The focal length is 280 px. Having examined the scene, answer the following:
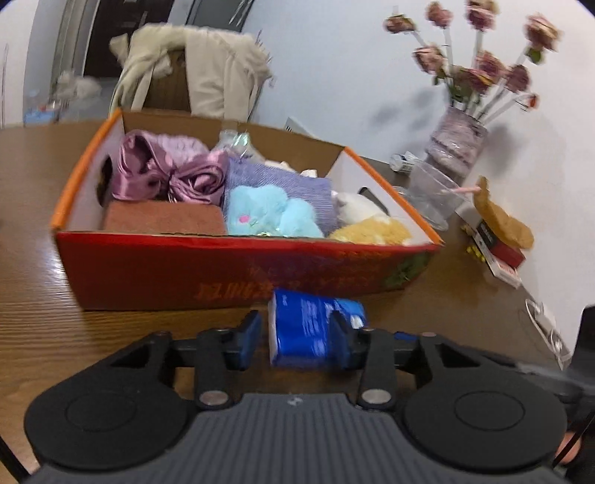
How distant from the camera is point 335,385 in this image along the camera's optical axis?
17.9 centimetres

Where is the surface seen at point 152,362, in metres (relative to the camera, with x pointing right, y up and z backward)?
(-0.044, -0.035, -0.071)

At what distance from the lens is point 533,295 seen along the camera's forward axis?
476mm

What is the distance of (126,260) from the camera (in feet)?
0.42

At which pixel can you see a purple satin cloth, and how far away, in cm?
(167,169), 22.7 cm

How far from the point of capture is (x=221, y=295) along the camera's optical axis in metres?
0.18

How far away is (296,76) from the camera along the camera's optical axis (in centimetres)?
132.2

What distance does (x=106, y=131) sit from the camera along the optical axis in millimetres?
192

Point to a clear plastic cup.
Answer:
(435, 194)

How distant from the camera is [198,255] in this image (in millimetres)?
145

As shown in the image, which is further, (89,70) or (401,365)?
(89,70)

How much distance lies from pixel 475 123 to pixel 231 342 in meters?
0.68

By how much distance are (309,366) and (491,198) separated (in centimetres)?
66.6

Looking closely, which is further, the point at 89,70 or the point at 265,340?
the point at 89,70

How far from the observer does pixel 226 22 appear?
196.1cm

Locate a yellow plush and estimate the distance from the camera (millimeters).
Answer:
(372, 231), 260 millimeters

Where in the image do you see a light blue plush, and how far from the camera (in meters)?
(268, 216), 0.224 meters

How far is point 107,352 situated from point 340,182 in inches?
14.27

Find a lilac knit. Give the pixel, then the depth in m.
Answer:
(304,187), 0.285 m

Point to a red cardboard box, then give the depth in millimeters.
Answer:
(238, 272), 167 millimeters

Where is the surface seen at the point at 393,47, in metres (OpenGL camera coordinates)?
(0.354, 0.737, -0.776)

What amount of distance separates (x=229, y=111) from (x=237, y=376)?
0.90 meters

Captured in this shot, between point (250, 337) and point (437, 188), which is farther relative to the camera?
point (437, 188)
